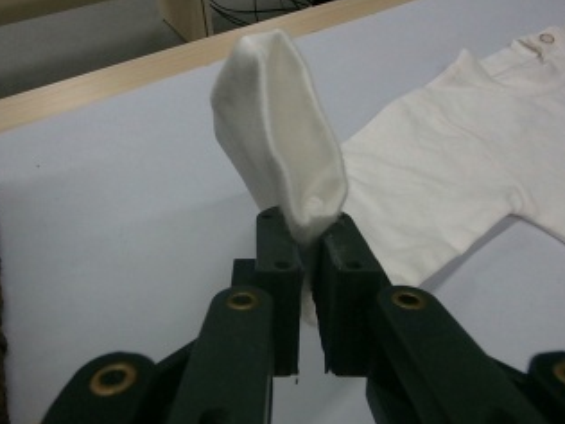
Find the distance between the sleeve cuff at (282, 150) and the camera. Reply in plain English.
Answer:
I'd say 9.9 cm.
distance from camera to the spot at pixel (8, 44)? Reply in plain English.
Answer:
It's about 188.7 cm away.
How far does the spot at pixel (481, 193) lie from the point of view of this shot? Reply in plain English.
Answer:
It's about 24.9 cm away.
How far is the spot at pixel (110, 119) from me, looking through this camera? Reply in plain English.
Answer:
Roughly 30.7 cm.
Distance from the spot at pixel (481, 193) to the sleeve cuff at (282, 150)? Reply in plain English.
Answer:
roughly 19.5 cm
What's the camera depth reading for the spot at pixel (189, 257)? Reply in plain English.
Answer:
The camera is 21.8 cm from the spot at pixel (189, 257).
